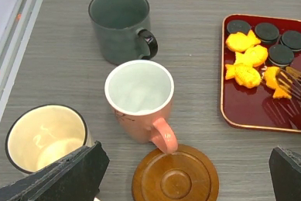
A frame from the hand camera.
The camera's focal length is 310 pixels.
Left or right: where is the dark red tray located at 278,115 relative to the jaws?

right

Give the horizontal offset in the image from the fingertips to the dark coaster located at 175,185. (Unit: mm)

left by 19

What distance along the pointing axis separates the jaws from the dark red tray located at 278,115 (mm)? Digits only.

222

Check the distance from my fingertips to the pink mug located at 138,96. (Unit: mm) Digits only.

284

